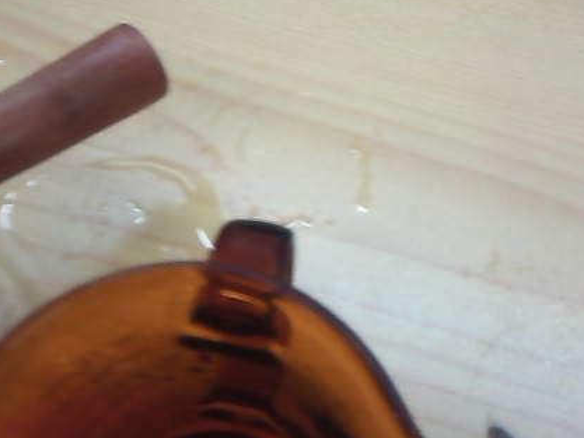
Let me know the depth of the spot at pixel (137,227). [cm] No need to be exact. Number only. 16
Let me know the depth of the spot at pixel (105,189). [cm] No need to be exact. Number only. 17
Let me know the depth of the spot at pixel (277,244). [cm] No need to be exact. Number only. 10
Let me know the depth of the spot at pixel (327,350). [cm] No need to be exact. Number only. 9
Let me know the depth of the spot at pixel (495,328). [cm] No need to be exact. Number only. 15
Let me know the depth of the spot at pixel (489,45). [cm] No need to be exact. Number only. 20
